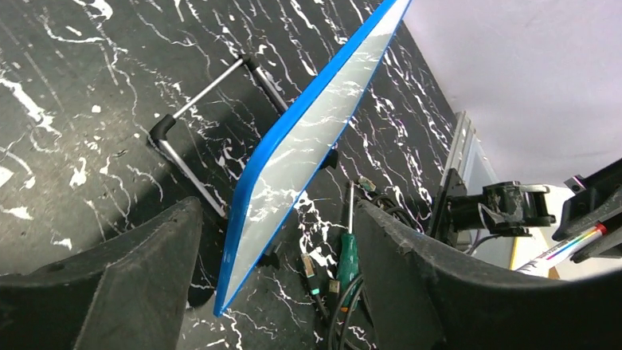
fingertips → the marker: 24.3 centimetres
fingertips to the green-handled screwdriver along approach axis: 7.3 centimetres
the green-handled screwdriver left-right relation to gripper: Right
